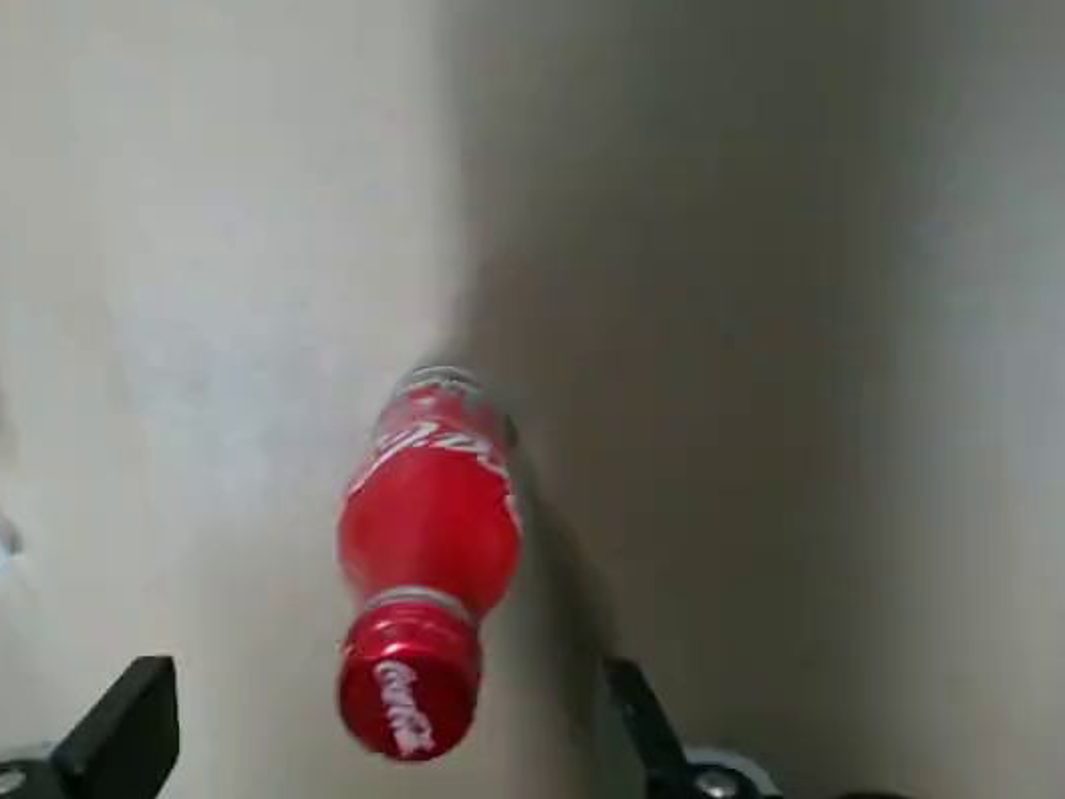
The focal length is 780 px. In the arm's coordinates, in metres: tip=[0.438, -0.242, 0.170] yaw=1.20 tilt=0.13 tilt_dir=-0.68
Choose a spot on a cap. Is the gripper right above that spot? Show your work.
Cap: at (413, 657)
Going straight down, the gripper lands at: (391, 678)
Error right in the image ≈ 0.005 m
Error up in the image ≈ 0.007 m
Image right, in the arm's axes = (cos(yaw), sin(yaw)) = (cos(1.20), sin(1.20)) = (0.362, 0.932)
Image up, in the arm's axes = (-sin(yaw), cos(yaw)) = (-0.932, 0.362)
Move = error right × image right + error up × image up = 0.005 × (0.362, 0.932) + 0.007 × (-0.932, 0.362) = (-0.005, 0.007) m
Goal = tip + move = (0.438, -0.242) + (-0.005, 0.007) = (0.433, -0.235) m
Length of the move = √((-0.005)² + 0.007²) = 0.009 m
Lined up (within 0.02 m)? 0.009 < 0.02, so yes
